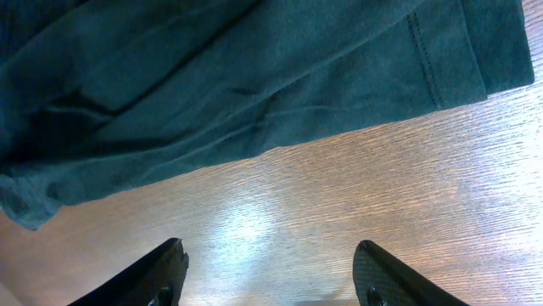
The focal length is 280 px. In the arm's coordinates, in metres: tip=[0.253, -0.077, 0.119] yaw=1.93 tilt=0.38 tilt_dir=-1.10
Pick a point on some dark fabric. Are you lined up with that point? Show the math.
Dark fabric: at (157, 88)
Spot straight below the gripper: (332, 130)
Gap right in the picture: about -0.151 m
Gap up in the picture: about 0.016 m
Picture right, in the arm's axes = (cos(yaw), sin(yaw)) = (cos(1.93), sin(1.93)) = (-0.352, 0.936)
Picture up, in the arm's axes = (-sin(yaw), cos(yaw)) = (-0.936, -0.352)
Move = gap right * picture right + gap up * picture up = -0.151 * (-0.352, 0.936) + 0.016 * (-0.936, -0.352) = (0.038, -0.147) m
Goal = tip + move = (0.253, -0.077) + (0.038, -0.147) = (0.291, -0.224) m
Distance to move = sqrt(0.038^2 + (-0.147)^2) = 0.152 m
Lined up (within 0.02 m)? 0.152 >= 0.02, so no
